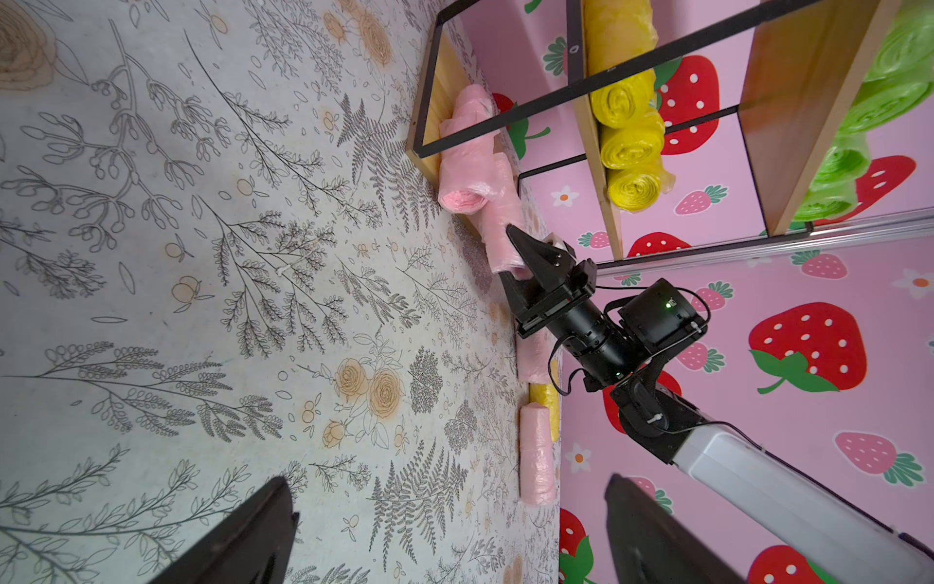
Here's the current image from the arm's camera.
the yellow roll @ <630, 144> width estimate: 3.7 centimeters
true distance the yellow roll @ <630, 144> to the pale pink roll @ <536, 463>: 41.7 centimeters
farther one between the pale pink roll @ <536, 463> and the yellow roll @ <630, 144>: the pale pink roll
